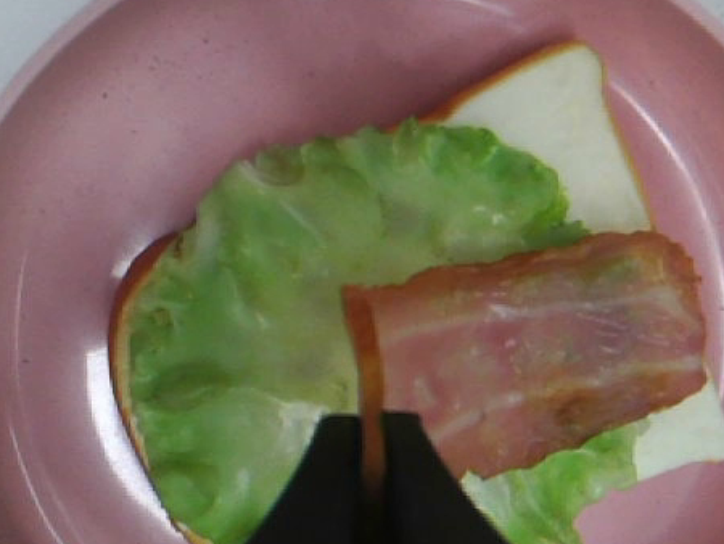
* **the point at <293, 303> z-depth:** 168 mm.
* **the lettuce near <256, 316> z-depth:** 165 mm.
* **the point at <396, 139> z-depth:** 174 mm.
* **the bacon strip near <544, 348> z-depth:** 162 mm.
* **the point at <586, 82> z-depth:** 181 mm.
